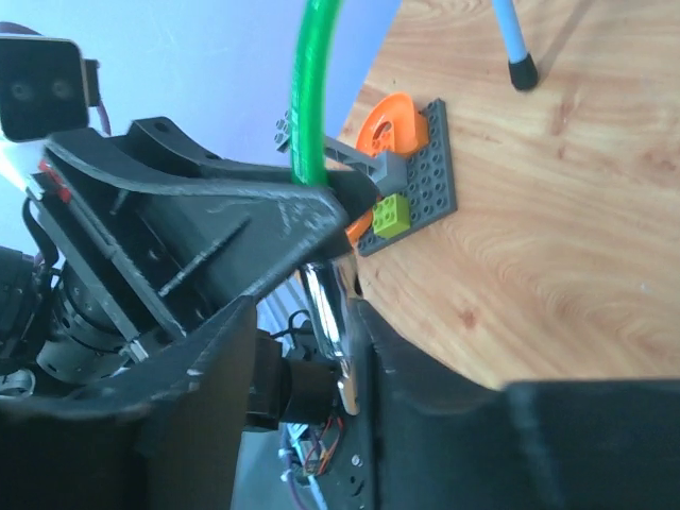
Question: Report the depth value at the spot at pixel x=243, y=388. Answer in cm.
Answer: 12.1 cm

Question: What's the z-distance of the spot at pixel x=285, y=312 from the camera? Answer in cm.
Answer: 61.5 cm

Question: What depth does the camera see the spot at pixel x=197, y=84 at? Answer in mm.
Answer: 576 mm

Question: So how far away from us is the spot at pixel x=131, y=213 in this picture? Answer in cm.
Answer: 17.8 cm

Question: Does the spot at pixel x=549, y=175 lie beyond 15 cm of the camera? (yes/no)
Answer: Yes

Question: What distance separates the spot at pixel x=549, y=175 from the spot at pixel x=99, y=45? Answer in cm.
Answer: 50.6 cm

